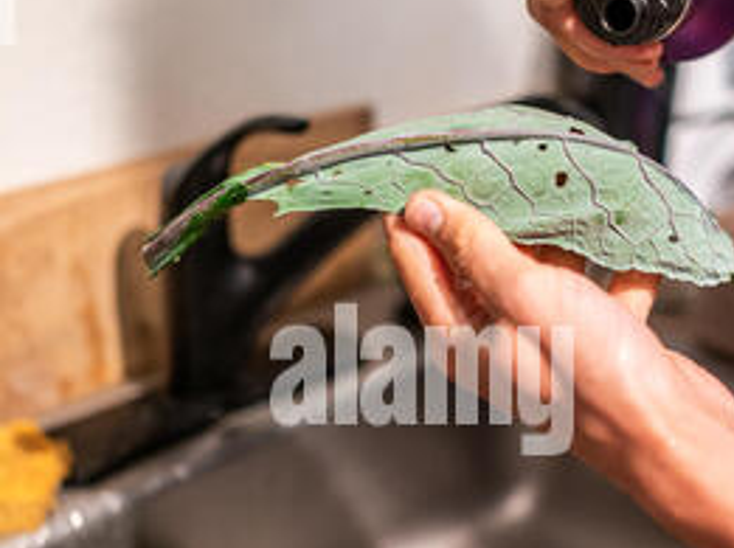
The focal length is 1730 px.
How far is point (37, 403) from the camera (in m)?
0.98
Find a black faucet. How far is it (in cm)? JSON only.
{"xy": [203, 321], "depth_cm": 97.9}
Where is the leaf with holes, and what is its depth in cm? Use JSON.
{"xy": [504, 186], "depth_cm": 66.4}
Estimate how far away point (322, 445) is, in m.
1.04
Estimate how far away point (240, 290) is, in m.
0.98
